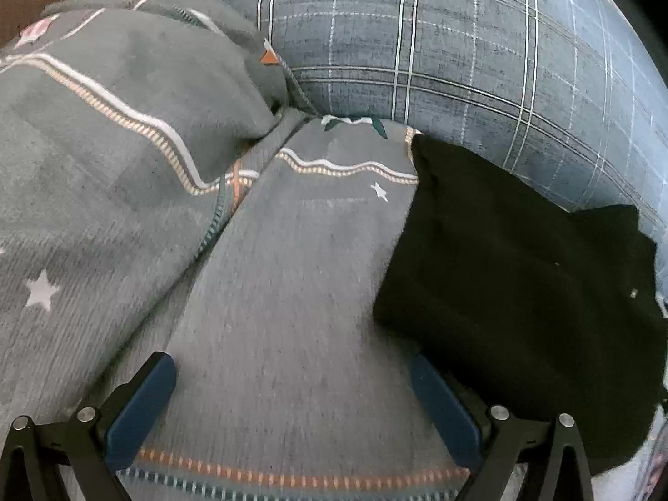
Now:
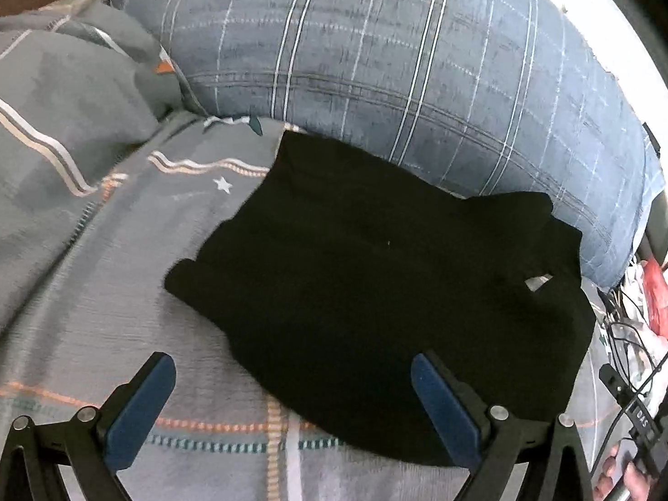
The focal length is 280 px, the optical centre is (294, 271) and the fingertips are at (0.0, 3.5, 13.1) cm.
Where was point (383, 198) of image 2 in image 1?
[526, 214]
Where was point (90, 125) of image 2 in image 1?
[201, 110]
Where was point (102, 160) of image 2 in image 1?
[218, 153]
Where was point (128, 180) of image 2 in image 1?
[260, 179]
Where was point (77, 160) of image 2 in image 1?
[191, 148]
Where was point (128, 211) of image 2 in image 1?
[275, 216]
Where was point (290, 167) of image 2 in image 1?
[433, 176]
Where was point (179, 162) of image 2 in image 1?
[314, 162]
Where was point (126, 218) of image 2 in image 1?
[271, 225]
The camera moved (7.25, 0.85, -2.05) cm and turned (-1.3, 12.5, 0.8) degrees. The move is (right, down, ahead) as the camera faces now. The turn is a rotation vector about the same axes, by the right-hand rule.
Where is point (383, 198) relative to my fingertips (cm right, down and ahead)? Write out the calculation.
Same point in image 1: (526, 214)
Lens distortion: too large to triangulate
Depth by eye: about 22.3 cm
Right of the camera: about 7.6 cm
Down from the camera: about -6.2 cm
Offset = (right, down, depth) - fingertips = (7.6, -6.2, 22.3) - (0.0, 3.5, 13.1) = (7.6, -9.7, 9.2) cm
If I closed now, would that point be between the fingertips? no
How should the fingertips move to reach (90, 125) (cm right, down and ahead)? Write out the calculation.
Same point in image 1: (201, 110)
Lens distortion: too large to triangulate
Depth by eye: about 16.5 cm
Right of the camera: about -17.3 cm
Down from the camera: about -12.4 cm
Offset = (right, down, depth) - fingertips = (-17.3, -12.4, 16.5) - (0.0, 3.5, 13.1) = (-17.3, -15.9, 3.4) cm
If I closed now, would that point be between the fingertips? no
